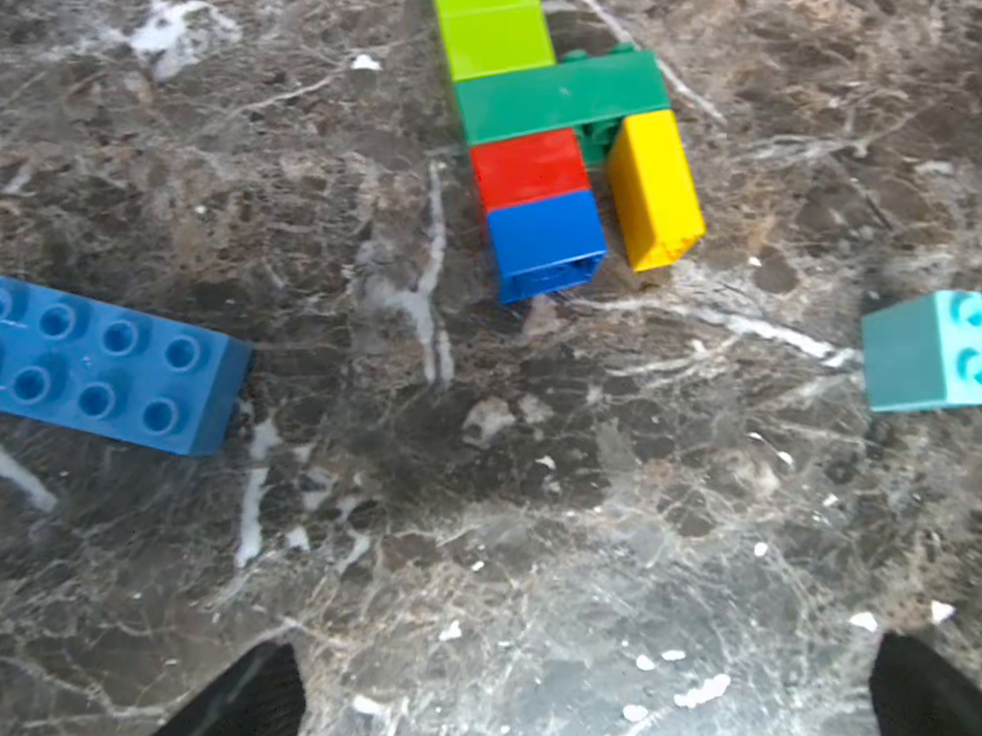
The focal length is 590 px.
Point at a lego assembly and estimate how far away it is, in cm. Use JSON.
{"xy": [552, 100], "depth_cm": 17.7}
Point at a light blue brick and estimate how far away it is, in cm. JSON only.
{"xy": [927, 356], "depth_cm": 18.1}
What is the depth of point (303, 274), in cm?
18.9
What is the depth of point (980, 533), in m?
0.207
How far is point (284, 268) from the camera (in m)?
0.189
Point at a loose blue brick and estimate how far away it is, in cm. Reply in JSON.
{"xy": [95, 365], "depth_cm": 15.8}
